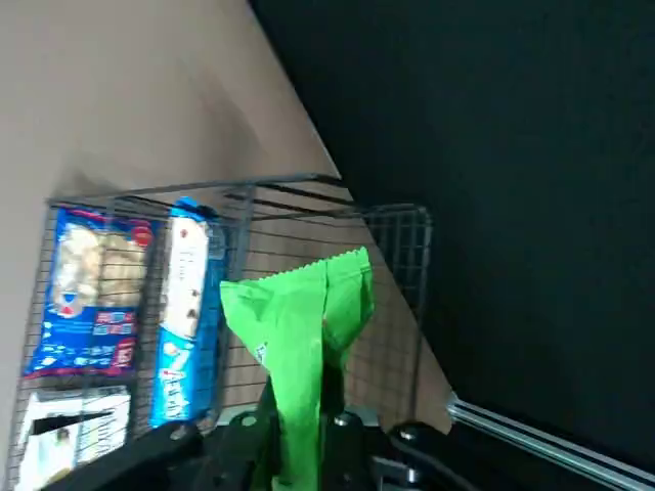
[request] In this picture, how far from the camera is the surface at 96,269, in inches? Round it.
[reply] The surface at 96,269 sits about 18 in away.
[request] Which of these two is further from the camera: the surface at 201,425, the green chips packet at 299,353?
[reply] The surface at 201,425, it's more distant.
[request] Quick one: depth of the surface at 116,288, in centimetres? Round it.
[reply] About 48 cm from the camera.
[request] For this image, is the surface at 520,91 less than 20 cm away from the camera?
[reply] No.
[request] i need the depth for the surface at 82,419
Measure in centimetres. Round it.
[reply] The camera is 45 cm from the surface at 82,419.
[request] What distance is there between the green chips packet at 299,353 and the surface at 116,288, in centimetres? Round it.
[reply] approx 43 cm
